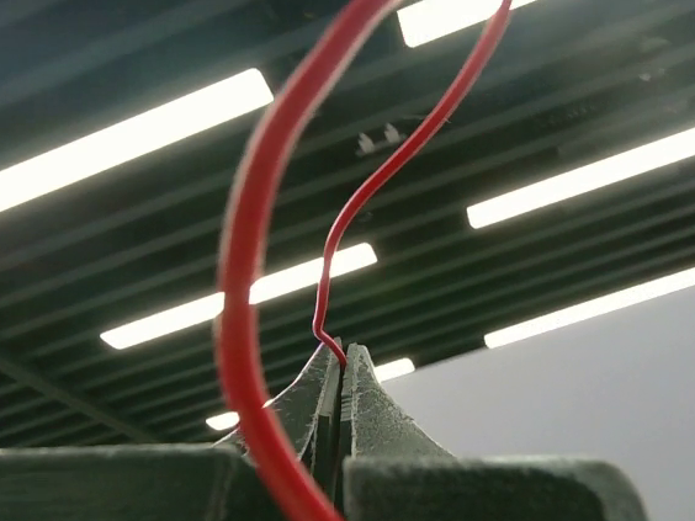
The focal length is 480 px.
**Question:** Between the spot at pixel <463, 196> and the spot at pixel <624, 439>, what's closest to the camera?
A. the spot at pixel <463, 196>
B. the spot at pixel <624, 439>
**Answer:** B.

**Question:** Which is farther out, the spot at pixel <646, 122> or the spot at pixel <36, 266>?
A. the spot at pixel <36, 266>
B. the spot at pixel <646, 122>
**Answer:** A.

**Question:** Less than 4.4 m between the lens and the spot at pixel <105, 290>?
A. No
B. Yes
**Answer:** B.

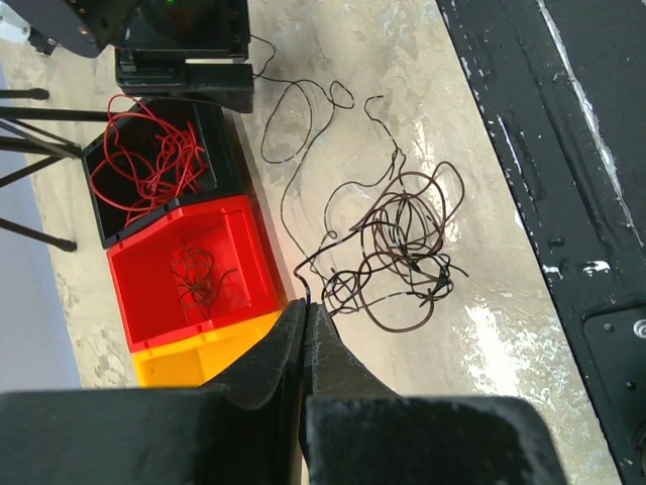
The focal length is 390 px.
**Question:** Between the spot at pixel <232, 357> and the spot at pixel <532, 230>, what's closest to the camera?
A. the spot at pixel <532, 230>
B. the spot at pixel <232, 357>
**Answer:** A.

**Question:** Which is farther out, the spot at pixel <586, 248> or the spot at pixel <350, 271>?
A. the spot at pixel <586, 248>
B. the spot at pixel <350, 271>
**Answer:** B.

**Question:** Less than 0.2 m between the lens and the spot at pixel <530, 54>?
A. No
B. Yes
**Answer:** A.

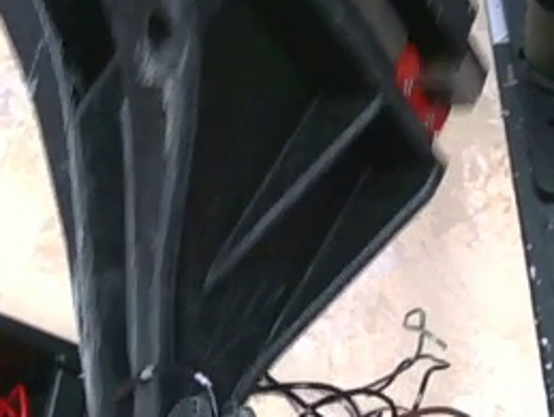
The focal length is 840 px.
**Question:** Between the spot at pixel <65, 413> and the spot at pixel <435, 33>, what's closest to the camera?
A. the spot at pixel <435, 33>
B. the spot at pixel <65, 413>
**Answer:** A.

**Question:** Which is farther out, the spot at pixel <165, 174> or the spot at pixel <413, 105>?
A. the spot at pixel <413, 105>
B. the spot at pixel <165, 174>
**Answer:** A.

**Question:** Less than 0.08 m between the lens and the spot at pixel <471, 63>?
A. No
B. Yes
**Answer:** A.

